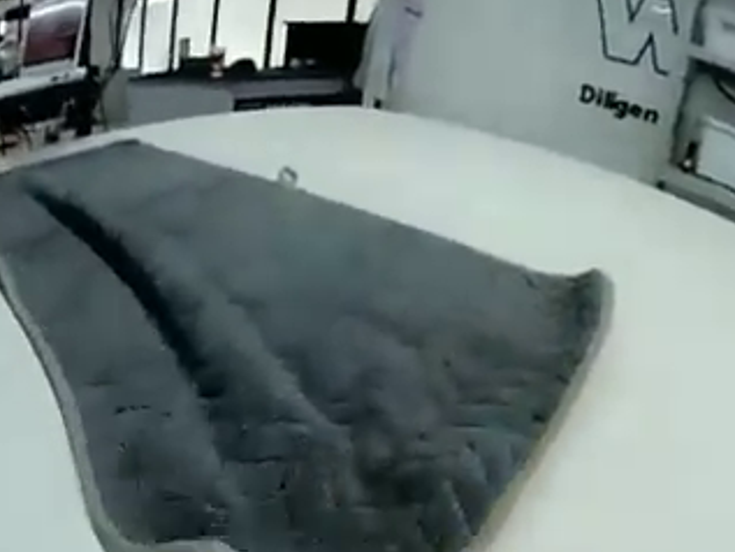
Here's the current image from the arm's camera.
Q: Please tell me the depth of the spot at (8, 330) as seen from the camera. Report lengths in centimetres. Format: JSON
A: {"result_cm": 23.1}
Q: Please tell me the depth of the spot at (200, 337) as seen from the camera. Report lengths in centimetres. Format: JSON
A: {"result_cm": 23.2}
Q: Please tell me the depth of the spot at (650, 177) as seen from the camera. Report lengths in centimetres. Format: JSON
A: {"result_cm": 225.0}
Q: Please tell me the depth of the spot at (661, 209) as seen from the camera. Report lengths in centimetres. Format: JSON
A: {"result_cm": 70.6}
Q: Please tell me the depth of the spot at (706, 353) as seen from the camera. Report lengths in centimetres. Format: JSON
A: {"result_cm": 28.3}
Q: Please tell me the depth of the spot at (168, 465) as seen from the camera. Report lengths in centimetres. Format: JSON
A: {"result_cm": 15.9}
